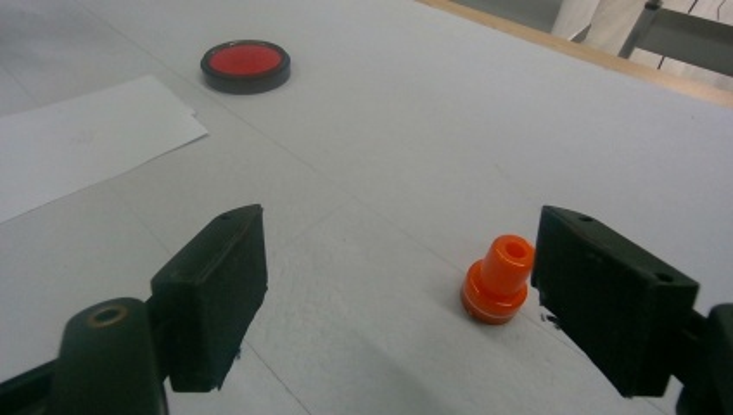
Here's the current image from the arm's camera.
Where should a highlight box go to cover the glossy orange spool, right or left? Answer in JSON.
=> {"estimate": "right"}
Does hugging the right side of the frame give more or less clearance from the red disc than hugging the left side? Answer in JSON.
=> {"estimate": "more"}
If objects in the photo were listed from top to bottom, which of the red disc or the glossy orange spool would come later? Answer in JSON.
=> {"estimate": "the glossy orange spool"}
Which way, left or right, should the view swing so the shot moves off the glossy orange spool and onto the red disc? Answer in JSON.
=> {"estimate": "left"}
